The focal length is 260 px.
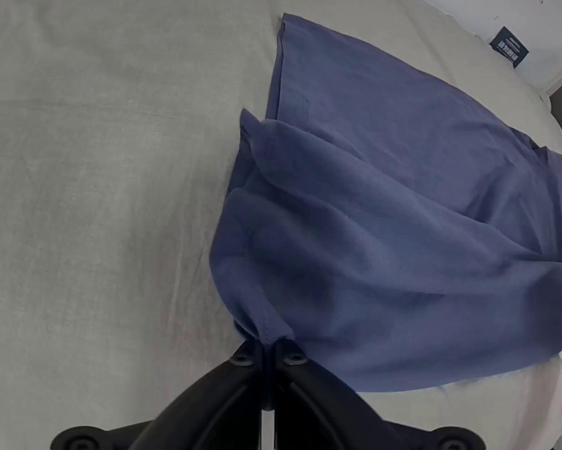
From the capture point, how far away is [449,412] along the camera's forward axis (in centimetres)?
14.6

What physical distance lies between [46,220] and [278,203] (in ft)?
0.458

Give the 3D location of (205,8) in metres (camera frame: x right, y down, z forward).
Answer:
(-0.072, -0.222, 0.197)

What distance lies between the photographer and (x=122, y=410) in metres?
0.095

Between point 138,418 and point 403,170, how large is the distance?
0.241 meters

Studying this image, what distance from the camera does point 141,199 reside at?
0.131 meters

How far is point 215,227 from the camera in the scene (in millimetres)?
138

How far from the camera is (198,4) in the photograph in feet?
0.649

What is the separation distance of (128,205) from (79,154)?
5.4 centimetres

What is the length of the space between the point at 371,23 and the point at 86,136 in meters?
0.363

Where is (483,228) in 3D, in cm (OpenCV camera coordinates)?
(18.2, 0.3, 19.0)

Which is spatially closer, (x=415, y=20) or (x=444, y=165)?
(x=444, y=165)

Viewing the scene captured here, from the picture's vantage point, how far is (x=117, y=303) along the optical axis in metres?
0.112

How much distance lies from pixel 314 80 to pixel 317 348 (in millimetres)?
194

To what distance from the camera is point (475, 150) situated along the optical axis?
0.234 metres

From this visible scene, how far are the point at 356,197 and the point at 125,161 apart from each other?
0.468 ft

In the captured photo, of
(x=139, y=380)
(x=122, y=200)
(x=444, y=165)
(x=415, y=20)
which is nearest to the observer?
(x=139, y=380)

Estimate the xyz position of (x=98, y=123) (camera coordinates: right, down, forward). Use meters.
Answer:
(-0.119, -0.068, 0.136)

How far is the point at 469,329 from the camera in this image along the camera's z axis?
0.169m

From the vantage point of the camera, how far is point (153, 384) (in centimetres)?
10.5

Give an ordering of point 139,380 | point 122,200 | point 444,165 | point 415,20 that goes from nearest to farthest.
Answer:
point 139,380
point 122,200
point 444,165
point 415,20

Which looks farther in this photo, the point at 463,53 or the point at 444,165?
the point at 463,53

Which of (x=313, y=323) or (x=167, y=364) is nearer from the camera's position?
(x=167, y=364)
